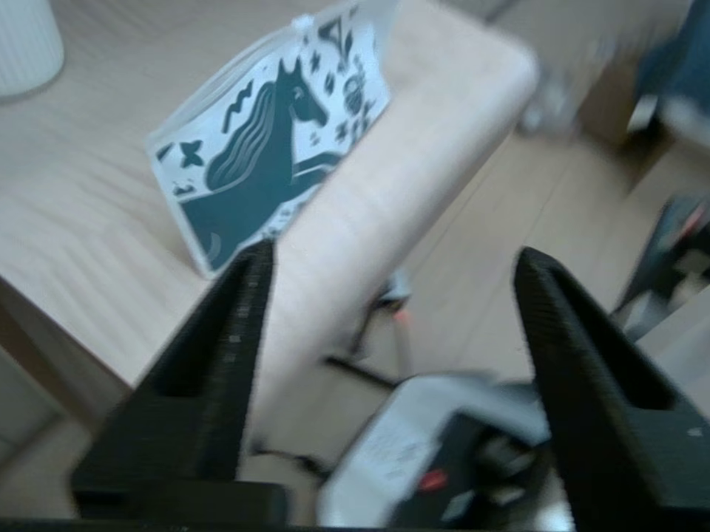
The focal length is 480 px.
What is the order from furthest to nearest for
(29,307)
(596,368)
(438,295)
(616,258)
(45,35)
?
1. (616,258)
2. (438,295)
3. (45,35)
4. (29,307)
5. (596,368)

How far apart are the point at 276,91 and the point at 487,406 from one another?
0.697 meters

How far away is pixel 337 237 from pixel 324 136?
6.4 cm

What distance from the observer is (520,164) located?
5.216 feet

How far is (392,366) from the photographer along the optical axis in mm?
1092

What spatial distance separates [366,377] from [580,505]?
3.288ft

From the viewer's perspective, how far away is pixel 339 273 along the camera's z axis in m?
0.295

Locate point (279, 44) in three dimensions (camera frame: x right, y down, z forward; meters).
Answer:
(-0.038, -0.113, 0.249)

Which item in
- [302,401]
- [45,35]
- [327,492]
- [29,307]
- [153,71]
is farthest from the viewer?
[302,401]

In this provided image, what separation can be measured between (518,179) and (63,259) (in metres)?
1.476

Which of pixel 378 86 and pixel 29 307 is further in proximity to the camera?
pixel 378 86

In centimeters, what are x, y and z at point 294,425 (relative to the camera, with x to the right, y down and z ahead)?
(-12.1, 32.4, 98.2)

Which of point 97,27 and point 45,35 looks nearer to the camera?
point 45,35

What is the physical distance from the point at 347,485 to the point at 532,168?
124.5 cm

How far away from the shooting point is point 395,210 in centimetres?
33.4

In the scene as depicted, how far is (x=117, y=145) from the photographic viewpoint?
1.035 feet

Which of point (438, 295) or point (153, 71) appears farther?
point (438, 295)

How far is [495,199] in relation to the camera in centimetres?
147.0

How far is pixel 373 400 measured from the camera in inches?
41.17

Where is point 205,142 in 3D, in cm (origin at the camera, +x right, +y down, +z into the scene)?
(-6.6, -5.4, 21.5)

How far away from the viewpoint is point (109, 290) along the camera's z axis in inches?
9.96

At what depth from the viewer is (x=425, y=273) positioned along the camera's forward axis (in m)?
1.255

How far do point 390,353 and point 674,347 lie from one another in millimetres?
784
